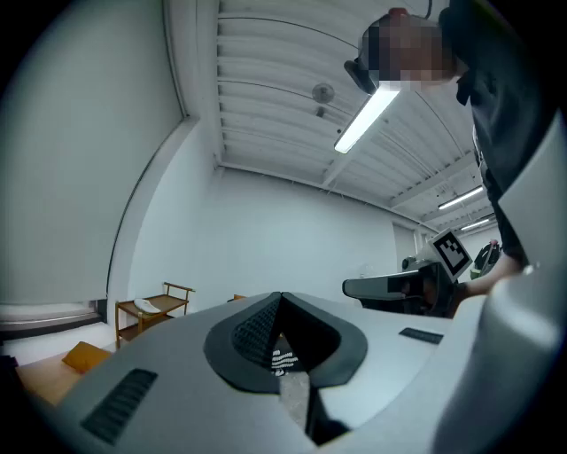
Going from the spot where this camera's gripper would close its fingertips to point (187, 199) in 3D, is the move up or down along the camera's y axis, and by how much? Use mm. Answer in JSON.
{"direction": "up", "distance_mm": 360}

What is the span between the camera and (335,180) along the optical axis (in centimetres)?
227.3

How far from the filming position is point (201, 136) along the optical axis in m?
1.189

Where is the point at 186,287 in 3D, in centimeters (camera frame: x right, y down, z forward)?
(-90.2, 57.6, 105.6)

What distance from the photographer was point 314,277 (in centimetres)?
185.8

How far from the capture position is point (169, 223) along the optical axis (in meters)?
1.037

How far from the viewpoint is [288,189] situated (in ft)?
7.158

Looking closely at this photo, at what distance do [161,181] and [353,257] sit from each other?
2652mm

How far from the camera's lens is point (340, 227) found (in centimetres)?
219.0

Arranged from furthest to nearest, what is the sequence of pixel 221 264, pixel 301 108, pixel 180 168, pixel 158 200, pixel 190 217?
pixel 221 264 > pixel 190 217 > pixel 301 108 > pixel 180 168 > pixel 158 200

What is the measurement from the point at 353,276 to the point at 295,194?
5.484 ft

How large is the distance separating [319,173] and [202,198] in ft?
6.262

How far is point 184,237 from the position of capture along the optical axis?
1.375m

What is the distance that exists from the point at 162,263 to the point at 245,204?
4.349 ft

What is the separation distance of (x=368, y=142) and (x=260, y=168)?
1.616m

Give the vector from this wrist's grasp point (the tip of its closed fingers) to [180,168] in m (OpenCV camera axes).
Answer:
(-0.946, -0.608, 0.900)

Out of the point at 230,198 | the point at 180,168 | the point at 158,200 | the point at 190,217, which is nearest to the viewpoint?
the point at 158,200

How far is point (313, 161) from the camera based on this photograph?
6.443ft

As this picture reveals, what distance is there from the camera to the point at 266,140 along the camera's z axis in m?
1.678

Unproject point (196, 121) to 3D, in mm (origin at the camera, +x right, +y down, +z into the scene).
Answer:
(-879, -1105, 1026)

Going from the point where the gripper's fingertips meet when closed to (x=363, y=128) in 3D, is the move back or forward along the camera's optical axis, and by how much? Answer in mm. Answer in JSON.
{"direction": "forward", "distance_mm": 878}

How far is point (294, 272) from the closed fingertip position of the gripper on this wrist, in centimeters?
181.9

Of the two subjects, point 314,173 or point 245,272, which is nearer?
point 245,272

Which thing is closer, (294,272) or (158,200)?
(158,200)

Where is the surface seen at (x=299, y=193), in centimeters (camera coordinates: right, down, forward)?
(30.2, -57.0, 219.9)

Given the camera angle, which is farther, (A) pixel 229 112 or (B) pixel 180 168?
(A) pixel 229 112

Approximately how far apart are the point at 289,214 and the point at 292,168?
800mm
